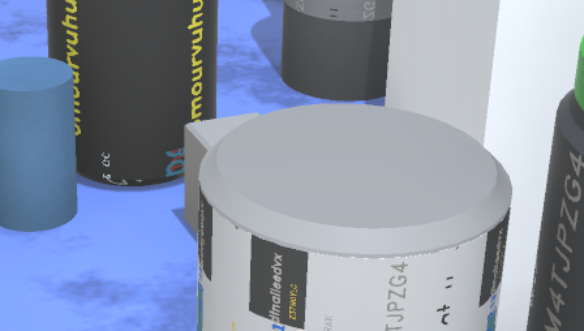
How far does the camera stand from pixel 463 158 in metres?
0.310

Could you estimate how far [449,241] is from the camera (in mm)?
281

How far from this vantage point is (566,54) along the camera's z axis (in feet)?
1.224

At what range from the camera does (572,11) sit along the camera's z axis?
1.205 feet

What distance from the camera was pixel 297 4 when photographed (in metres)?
0.603

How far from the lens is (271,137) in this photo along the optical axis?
0.316 m

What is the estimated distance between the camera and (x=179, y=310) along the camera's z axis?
0.447m

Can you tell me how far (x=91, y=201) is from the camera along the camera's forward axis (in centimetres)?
51.5

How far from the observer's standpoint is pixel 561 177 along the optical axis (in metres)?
0.307
